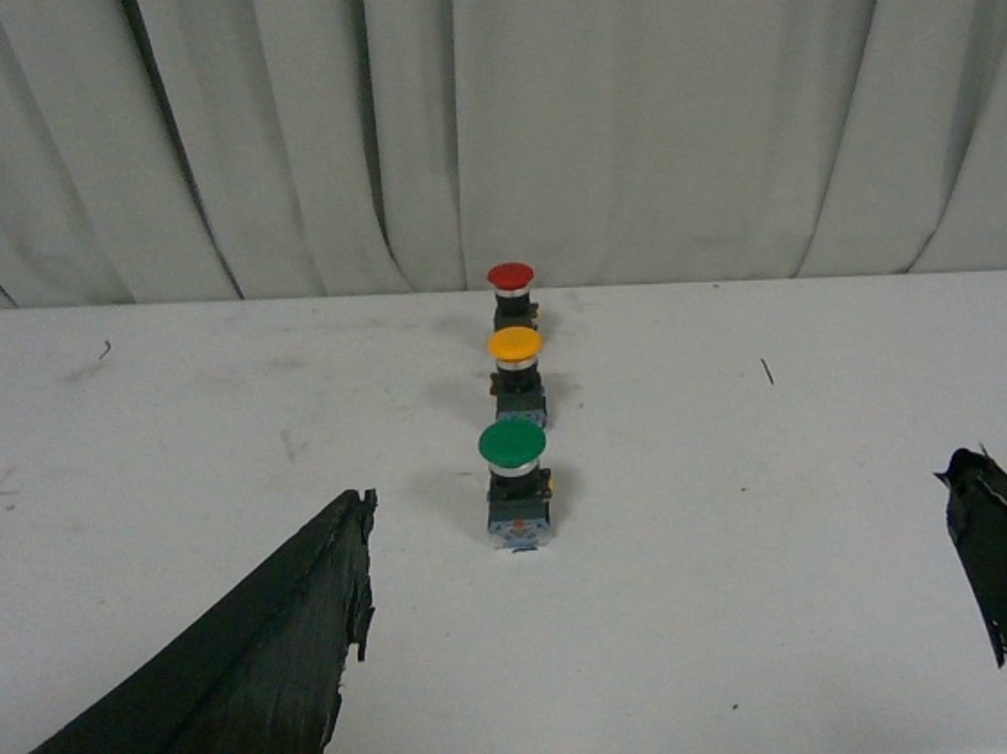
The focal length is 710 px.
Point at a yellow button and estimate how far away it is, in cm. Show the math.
Position in the image: (514, 343)
Edge pixels: (489, 344), (542, 344)
Apparent size = 542 - 489 = 53 px
Real size ~ 3.7 cm
Depth = focal length * real size / apparent size = 710 * 3.7 / 53 = 49.6 cm
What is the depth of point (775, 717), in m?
0.342
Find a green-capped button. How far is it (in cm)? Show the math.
Position in the image: (510, 442)
Edge pixels: (480, 443), (544, 443)
Apparent size = 544 - 480 = 64 px
Real size ~ 3.7 cm
Depth = focal length * real size / apparent size = 710 * 3.7 / 64 = 41.0 cm
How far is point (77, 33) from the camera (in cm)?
56.0
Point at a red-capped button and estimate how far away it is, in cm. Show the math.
Position in the image: (510, 276)
Edge pixels: (487, 276), (533, 276)
Apparent size = 533 - 487 = 46 px
Real size ~ 3.8 cm
Depth = focal length * real size / apparent size = 710 * 3.8 / 46 = 58.7 cm
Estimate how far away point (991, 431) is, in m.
0.519
